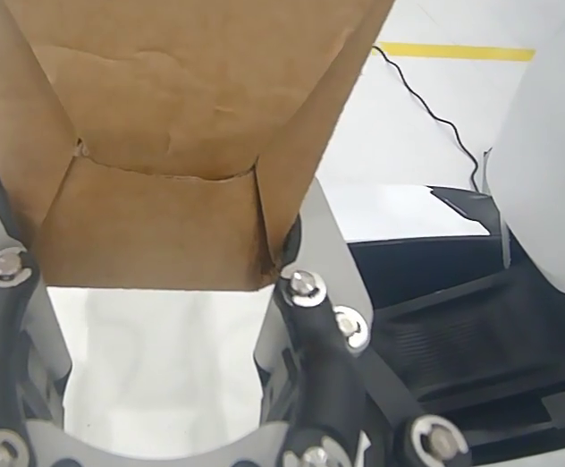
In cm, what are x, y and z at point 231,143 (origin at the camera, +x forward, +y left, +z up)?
(8.9, 1.0, 1.9)

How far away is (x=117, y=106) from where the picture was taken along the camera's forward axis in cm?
7.5

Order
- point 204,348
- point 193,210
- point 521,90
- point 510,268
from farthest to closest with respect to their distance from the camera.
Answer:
point 510,268 > point 521,90 > point 204,348 > point 193,210

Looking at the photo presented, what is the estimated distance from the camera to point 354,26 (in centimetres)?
7.6

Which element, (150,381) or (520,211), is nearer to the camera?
(150,381)

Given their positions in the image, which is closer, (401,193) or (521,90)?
(521,90)

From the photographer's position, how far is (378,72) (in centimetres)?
174.7

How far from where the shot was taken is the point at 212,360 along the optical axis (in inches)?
11.64

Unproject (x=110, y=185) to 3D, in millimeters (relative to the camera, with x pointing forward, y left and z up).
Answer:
(90, 38, 10)

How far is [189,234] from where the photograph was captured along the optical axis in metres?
0.11

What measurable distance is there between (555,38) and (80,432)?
436 millimetres

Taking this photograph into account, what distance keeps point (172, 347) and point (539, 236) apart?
1.053ft

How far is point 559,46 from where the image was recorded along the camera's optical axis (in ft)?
1.17

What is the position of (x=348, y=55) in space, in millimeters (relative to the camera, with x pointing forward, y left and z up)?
(81, -12, 33)

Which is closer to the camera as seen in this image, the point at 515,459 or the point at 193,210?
the point at 193,210

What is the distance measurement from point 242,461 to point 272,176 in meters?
0.06

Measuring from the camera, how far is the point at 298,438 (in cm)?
6.9

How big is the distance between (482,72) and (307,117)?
2.12m

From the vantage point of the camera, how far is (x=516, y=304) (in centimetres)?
71.7

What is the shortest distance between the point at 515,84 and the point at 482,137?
47.6 cm

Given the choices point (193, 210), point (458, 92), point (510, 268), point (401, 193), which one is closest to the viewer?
point (193, 210)

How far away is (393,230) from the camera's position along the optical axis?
2.511 ft

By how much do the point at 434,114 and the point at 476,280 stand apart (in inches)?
42.29
